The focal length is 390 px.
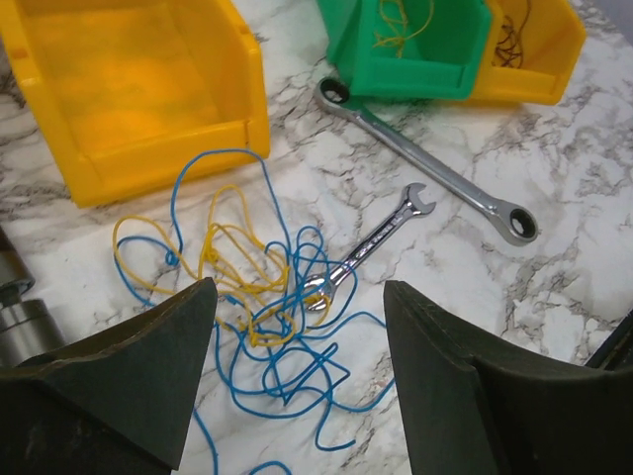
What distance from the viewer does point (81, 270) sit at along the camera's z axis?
22.2 cm

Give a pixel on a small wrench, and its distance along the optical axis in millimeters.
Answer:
(381, 238), 292 millimeters

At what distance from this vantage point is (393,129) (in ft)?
1.098

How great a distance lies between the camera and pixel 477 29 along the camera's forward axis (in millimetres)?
326

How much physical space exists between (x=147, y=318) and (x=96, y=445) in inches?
1.44

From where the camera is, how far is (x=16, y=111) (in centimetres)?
24.4

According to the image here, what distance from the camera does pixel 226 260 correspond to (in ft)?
0.820

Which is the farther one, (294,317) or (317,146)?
(317,146)

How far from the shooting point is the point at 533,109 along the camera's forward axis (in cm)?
42.8

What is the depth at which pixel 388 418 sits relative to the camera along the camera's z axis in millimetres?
248

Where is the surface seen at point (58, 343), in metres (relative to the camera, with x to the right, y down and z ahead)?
(-0.128, 0.050, 0.189)

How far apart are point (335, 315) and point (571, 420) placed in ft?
0.718

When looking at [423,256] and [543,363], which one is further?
[423,256]

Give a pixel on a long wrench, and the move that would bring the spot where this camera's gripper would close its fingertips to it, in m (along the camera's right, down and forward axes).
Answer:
(435, 168), offset (0.107, -0.082, 0.186)

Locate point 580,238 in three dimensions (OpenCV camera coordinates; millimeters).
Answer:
(253, -3, 372)

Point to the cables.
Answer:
(262, 282)

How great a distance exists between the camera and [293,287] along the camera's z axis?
0.260m

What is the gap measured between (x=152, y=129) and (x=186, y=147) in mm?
58

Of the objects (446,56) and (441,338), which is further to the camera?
(446,56)

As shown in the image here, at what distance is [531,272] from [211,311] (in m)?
0.299
